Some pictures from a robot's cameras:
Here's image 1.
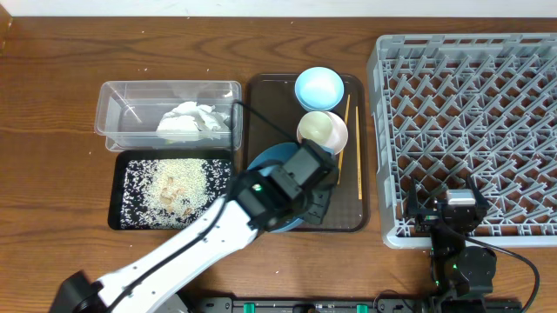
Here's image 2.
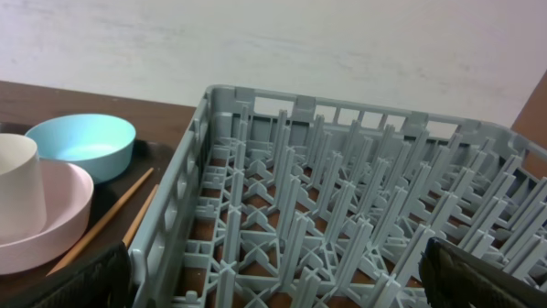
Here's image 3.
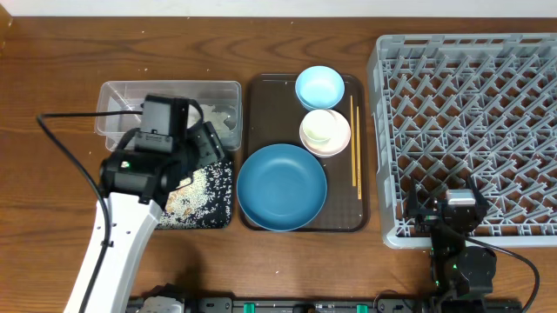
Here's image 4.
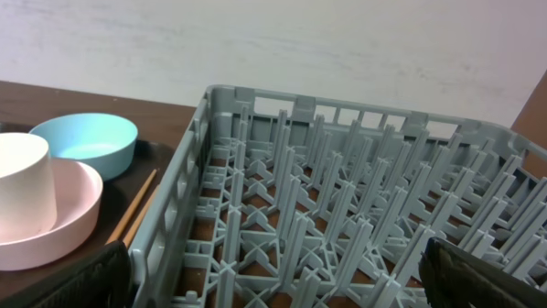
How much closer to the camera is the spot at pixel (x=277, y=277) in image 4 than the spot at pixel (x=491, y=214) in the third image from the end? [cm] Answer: 5.8 cm
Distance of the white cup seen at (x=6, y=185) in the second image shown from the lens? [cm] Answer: 22.1 cm
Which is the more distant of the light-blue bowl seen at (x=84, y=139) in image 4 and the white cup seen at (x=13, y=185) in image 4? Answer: the light-blue bowl
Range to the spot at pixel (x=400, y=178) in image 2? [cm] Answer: 41.3 cm
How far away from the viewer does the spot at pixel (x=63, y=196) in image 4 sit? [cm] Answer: 30.5 cm
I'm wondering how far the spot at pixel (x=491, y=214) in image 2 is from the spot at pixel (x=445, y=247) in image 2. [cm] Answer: 32.4 cm
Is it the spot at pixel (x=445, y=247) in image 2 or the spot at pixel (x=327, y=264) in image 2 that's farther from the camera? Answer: the spot at pixel (x=327, y=264) in image 2
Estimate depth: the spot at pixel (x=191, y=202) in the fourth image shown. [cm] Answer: 30.3 cm
